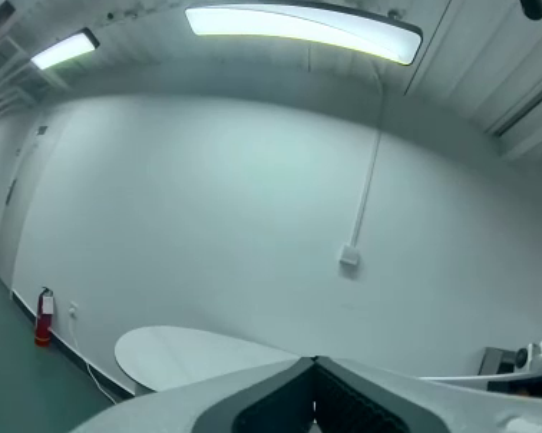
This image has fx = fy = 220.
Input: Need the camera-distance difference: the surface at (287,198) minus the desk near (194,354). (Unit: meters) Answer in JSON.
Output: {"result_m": 0.49}
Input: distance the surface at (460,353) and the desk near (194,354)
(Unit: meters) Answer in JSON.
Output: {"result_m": 1.40}
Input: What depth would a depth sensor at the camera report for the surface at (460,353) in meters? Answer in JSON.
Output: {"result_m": 0.77}
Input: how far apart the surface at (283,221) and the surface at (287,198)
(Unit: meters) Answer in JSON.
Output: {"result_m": 0.14}
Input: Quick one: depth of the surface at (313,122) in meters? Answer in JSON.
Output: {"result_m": 1.35}
